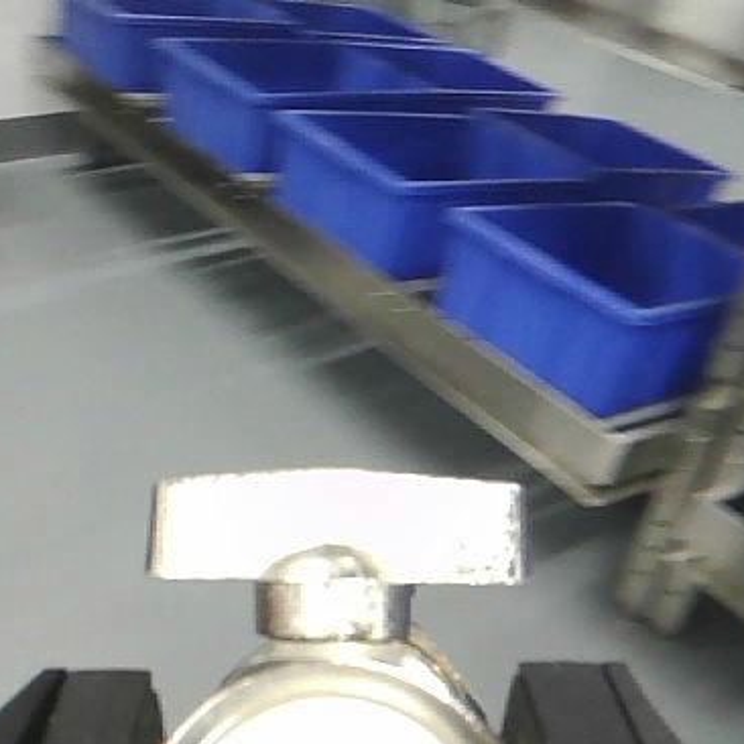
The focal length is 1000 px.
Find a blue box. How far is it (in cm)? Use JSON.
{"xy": [377, 181], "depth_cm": 158.0}
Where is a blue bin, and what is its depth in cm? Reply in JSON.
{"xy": [604, 295], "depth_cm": 132.4}
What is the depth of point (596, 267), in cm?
172.0
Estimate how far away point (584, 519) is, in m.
1.751
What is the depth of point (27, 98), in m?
2.597
